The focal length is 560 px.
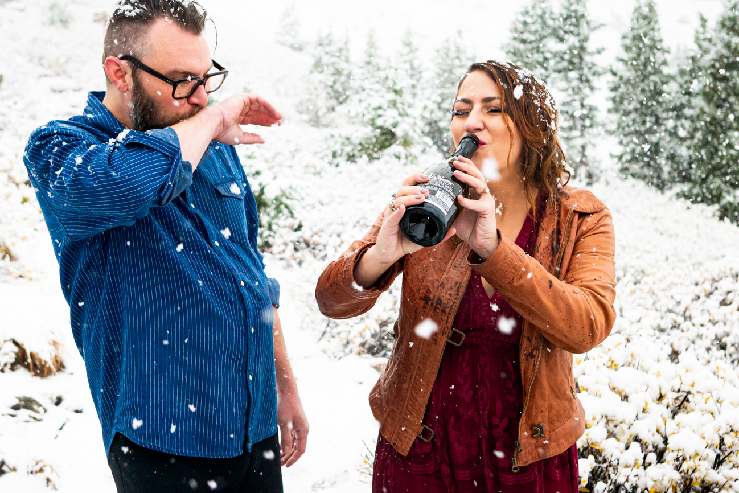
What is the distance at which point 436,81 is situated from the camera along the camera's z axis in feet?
94.7

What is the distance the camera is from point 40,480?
10.2 ft

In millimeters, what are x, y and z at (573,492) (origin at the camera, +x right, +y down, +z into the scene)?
(671, 809, 1861)

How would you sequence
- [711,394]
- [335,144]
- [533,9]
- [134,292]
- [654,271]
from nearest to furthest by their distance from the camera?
[134,292] < [711,394] < [654,271] < [335,144] < [533,9]

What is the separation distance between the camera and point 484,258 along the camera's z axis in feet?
5.19

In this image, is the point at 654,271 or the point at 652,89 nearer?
the point at 654,271

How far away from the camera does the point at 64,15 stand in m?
21.8

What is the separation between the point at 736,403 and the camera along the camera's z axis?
2.86 meters

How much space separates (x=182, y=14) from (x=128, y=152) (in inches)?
20.1

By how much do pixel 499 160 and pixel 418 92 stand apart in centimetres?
2381

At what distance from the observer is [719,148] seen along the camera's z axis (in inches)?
760

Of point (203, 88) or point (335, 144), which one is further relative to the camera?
point (335, 144)

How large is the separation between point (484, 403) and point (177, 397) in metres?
0.93

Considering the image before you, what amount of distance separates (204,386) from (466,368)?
0.81 meters

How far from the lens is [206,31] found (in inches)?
69.9

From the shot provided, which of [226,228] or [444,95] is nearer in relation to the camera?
[226,228]

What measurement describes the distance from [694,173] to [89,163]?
73.5ft

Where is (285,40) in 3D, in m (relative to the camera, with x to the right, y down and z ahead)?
(-4.71, -11.59, 31.10)

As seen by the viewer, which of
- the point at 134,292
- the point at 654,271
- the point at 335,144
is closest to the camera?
the point at 134,292

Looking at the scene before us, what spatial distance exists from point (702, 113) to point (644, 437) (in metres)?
21.2

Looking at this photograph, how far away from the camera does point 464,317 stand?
1.84 m

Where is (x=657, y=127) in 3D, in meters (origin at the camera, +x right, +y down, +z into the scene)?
(11.67, -4.85, 22.40)

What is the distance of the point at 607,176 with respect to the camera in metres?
21.6
